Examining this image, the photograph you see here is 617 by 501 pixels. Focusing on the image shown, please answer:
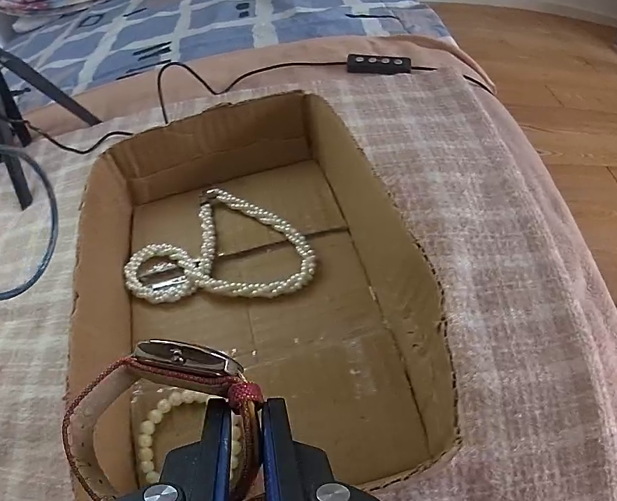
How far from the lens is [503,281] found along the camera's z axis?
25.7cm

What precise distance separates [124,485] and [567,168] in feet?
3.13

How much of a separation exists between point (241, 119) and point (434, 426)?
239 millimetres

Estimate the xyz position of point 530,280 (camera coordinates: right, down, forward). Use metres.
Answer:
(0.146, 0.015, 0.254)

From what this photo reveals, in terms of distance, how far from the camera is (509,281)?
256 millimetres

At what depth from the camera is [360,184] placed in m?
0.25

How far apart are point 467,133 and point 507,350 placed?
0.20 metres

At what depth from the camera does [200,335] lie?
0.25m

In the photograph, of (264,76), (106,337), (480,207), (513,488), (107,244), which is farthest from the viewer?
(264,76)

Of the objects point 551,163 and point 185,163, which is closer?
point 185,163

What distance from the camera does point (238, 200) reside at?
0.30 m

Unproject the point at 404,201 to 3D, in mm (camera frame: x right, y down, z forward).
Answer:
(69, -36, 303)

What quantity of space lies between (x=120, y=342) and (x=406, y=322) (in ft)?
0.54

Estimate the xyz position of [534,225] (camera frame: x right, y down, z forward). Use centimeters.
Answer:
(16.1, -2.2, 27.7)

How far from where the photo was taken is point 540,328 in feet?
0.77

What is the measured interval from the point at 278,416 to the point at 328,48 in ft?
1.52

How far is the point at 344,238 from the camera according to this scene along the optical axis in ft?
0.93

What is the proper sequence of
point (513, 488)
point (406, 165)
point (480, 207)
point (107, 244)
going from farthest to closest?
point (406, 165) > point (480, 207) > point (107, 244) > point (513, 488)

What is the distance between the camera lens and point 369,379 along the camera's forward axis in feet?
0.72

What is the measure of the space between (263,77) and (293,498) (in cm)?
43.8

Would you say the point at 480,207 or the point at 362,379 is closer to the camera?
the point at 362,379

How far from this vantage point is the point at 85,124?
43.7 centimetres

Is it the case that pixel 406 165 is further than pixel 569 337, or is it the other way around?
pixel 406 165
